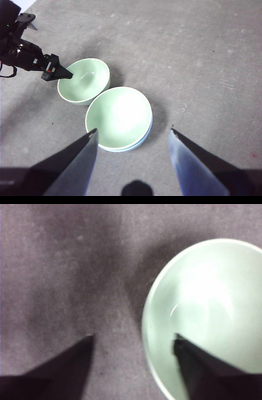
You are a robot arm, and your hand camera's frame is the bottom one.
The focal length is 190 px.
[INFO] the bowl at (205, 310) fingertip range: 9.7 centimetres
